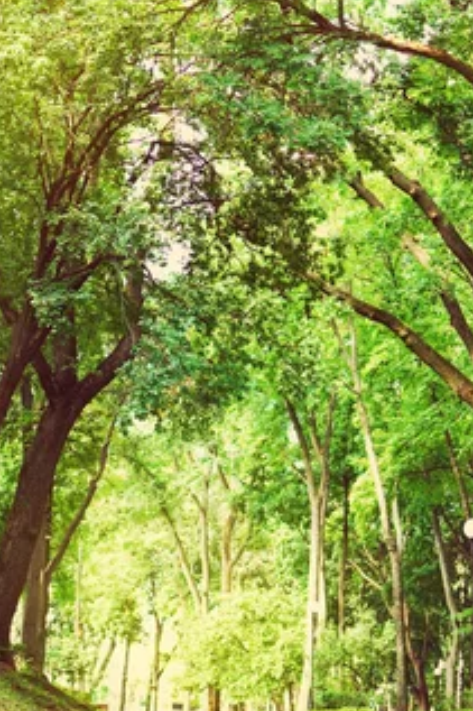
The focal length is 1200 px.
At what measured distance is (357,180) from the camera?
19.9m

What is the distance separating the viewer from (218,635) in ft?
143

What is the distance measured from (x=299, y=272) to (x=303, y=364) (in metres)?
1.61

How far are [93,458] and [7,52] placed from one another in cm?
1298

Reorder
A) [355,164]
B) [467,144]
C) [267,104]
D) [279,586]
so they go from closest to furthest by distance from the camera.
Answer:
1. [267,104]
2. [467,144]
3. [355,164]
4. [279,586]

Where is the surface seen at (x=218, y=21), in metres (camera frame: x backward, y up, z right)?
(-15.02, 4.26, -0.23)

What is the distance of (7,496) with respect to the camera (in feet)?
90.0

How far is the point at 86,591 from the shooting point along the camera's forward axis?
56.4 meters

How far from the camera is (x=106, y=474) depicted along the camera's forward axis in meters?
33.3

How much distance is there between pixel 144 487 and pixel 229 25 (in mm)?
26447

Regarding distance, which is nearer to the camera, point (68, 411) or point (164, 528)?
point (68, 411)

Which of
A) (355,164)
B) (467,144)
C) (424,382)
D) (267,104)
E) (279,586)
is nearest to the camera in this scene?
(267,104)

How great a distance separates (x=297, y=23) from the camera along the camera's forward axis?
1504 centimetres

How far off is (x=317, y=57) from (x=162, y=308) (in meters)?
4.00

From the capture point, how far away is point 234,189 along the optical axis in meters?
16.9

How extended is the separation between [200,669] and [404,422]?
1762cm

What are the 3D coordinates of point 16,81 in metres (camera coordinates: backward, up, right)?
(-15.55, 3.58, -2.88)

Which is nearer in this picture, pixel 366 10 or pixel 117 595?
pixel 366 10

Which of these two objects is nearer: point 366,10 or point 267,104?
point 267,104

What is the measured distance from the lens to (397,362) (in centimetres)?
2818

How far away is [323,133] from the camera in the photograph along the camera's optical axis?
14.4m

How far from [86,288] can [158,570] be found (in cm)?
3789

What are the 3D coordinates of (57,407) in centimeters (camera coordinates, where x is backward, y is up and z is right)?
(-1884, -79, -278)
